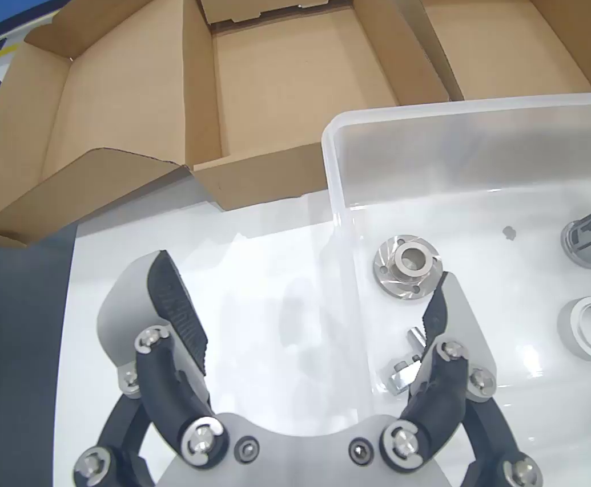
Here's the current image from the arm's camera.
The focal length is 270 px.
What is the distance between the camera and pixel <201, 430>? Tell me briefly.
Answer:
Pixel <201, 430> sits 6.0 cm from the camera.
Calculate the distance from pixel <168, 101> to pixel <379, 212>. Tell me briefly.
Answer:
As the crow flies, pixel <168, 101> to pixel <379, 212> is 22.1 cm.
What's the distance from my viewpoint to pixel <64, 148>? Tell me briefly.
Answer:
Pixel <64, 148> is at a depth of 30.6 cm.
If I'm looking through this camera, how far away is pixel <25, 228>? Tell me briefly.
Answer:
The range from the camera to pixel <25, 228> is 24.1 cm.
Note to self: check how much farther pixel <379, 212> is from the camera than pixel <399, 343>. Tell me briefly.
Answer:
Subtracting the depth of pixel <399, 343> from that of pixel <379, 212> gives 4.5 cm.
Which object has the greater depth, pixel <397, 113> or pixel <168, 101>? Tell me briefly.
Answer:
Depth comparison of pixel <397, 113> and pixel <168, 101>: the farther is pixel <168, 101>.
